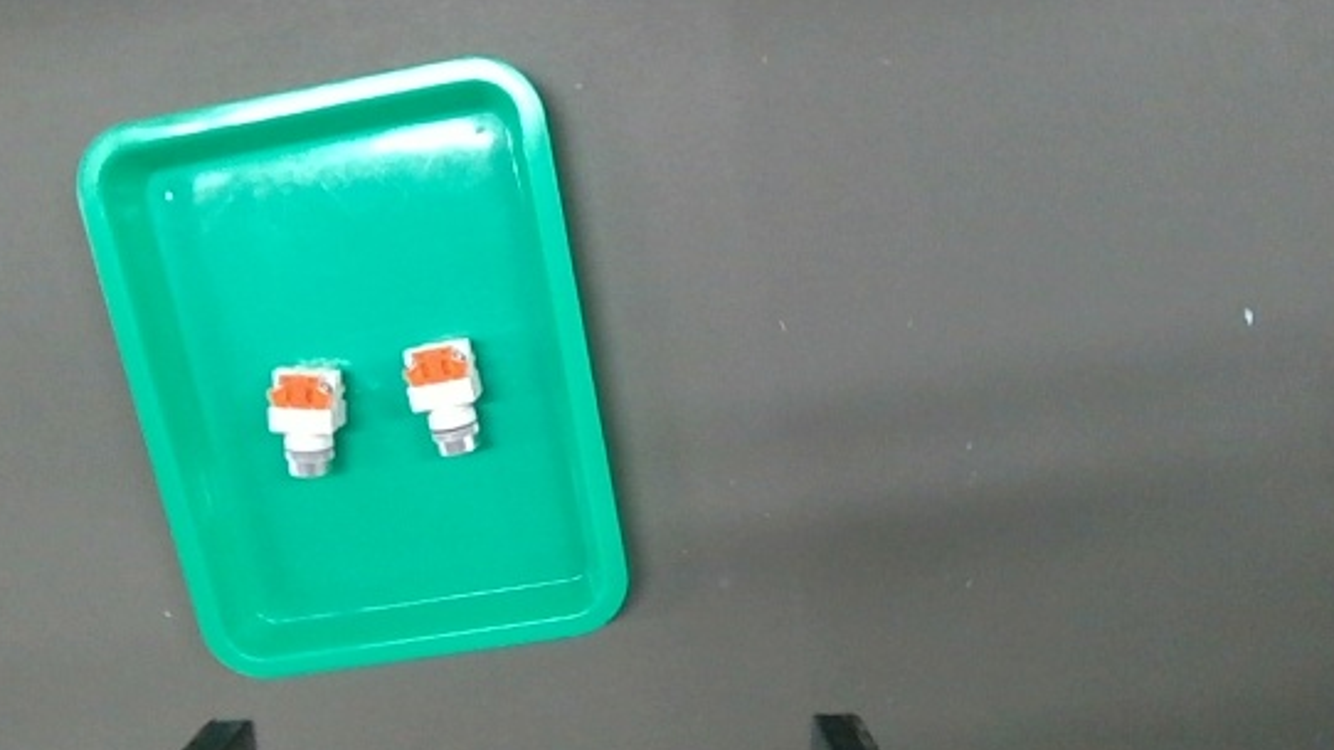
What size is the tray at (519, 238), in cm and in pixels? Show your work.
True size ≈ 33.3 cm
Edge pixels: (300, 93), (407, 660)
Size in pixels = √((407 - 300)² + (660 - 93)²) = 577 px
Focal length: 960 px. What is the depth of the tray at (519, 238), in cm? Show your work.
Depth = focal length × true size / size in pixels = 960 × 33.3 / 577 = 55.4 cm
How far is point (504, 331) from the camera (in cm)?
56.1
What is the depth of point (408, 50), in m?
0.529
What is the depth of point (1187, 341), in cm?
54.3
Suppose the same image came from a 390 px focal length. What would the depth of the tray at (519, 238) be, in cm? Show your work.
Depth = focal length × true size / size in pixels = 390 × 33.3 / 577 = 22.5 cm
